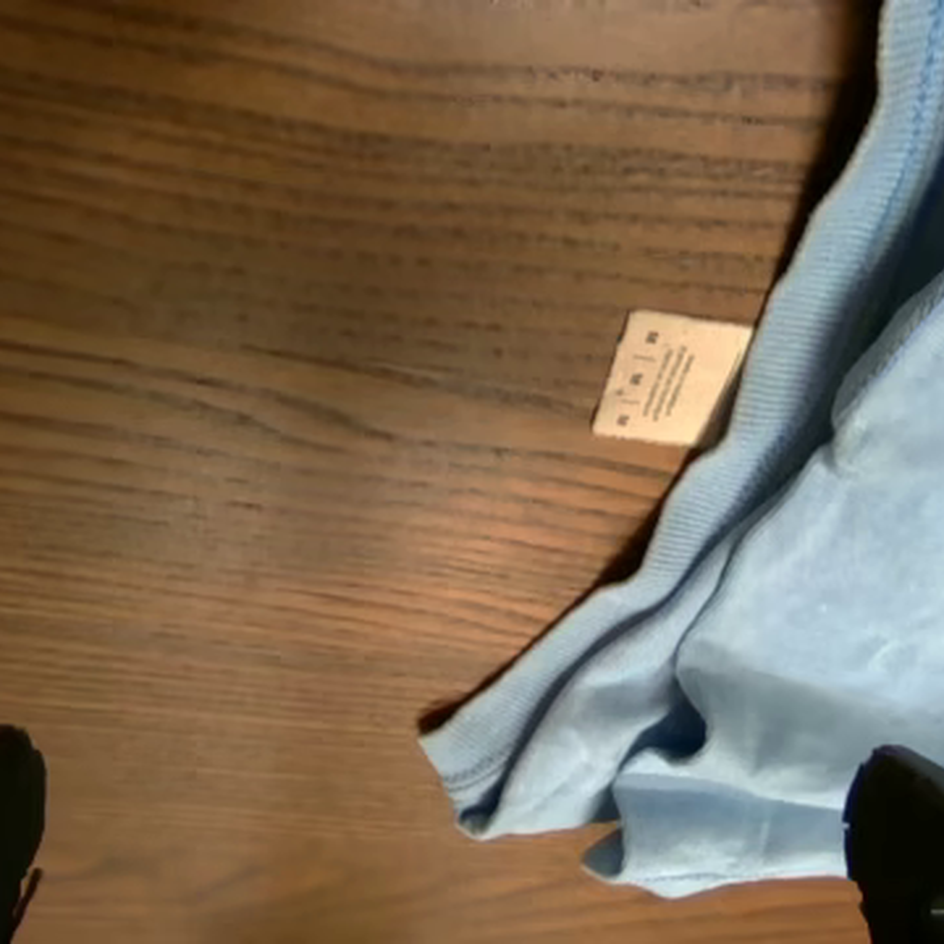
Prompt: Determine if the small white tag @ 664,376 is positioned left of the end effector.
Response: No

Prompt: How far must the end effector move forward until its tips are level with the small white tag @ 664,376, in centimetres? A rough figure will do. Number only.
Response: 8

